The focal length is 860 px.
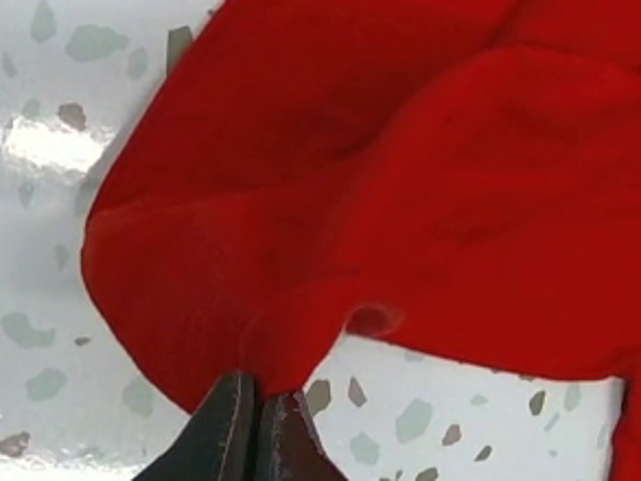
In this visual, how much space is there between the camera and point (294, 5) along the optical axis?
336 mm

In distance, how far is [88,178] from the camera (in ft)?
1.010

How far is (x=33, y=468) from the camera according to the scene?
304mm

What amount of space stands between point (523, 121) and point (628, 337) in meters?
0.134

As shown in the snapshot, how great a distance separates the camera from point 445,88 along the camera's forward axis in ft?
1.070

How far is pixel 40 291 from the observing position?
0.302m

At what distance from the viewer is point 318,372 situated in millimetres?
351

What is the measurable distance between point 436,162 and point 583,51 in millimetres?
98

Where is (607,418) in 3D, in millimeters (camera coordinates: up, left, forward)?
(-88, -141, 421)

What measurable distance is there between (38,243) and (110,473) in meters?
0.090

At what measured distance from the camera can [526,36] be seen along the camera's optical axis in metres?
0.370

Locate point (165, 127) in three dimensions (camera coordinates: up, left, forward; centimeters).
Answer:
(4.1, 5.7, 31.3)

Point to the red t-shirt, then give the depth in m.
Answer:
(576, 158), 0.374 m

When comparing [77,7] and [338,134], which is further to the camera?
[338,134]

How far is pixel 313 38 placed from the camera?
1.110ft

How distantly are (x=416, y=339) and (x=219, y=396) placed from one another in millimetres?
248

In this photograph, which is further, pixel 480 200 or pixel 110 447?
pixel 480 200
